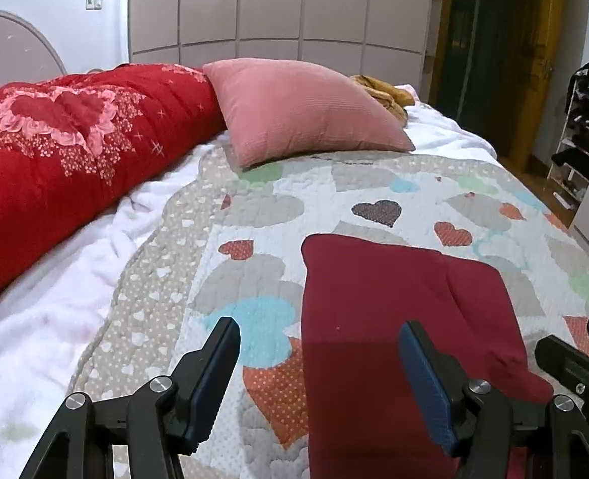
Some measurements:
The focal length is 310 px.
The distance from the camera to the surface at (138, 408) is 0.064 metres.
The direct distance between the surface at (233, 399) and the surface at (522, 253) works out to 0.429 metres.
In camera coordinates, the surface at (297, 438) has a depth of 0.194 metres.
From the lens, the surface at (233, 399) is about 0.219 metres away.
